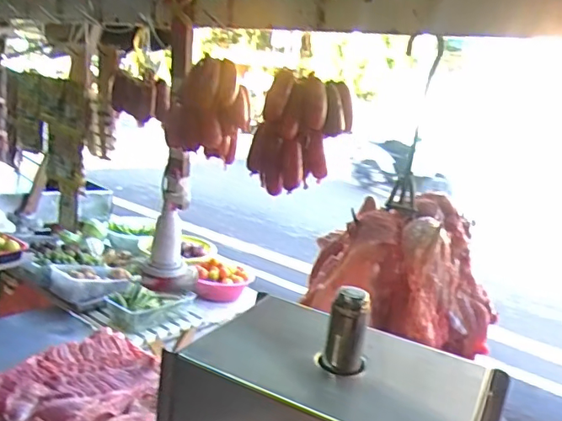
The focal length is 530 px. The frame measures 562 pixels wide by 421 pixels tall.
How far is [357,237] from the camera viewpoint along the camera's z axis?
60.2 centimetres

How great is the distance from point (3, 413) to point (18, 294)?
34.65 inches

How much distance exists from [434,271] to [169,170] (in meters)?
0.53

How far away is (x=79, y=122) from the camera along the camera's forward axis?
3.666 feet

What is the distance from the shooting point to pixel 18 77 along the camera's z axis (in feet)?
3.92

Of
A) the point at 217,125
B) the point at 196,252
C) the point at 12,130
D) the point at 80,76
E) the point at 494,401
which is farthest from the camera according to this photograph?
the point at 196,252

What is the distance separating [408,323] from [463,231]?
0.515ft

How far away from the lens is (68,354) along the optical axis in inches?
51.42

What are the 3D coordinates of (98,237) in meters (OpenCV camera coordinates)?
(-0.696, 0.101, 2.031)

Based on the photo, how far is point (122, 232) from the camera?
2.09 metres

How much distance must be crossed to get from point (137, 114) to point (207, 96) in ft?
0.66

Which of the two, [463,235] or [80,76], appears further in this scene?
[80,76]

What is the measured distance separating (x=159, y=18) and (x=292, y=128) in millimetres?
396

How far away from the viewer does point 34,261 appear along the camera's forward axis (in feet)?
5.28

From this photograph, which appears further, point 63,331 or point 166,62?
point 63,331

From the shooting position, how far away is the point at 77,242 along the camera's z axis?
1.98 meters

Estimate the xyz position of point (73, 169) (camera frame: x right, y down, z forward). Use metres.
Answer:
(-0.438, -0.086, 1.127)

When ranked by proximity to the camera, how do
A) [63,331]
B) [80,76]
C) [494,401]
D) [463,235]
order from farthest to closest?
1. [63,331]
2. [80,76]
3. [463,235]
4. [494,401]

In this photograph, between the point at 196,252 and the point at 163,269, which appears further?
the point at 196,252

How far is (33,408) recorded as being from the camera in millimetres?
1141

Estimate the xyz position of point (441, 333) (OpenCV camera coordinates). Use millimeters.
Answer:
(186, 142, 618)

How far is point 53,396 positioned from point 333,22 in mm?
1008

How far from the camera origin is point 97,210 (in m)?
2.21
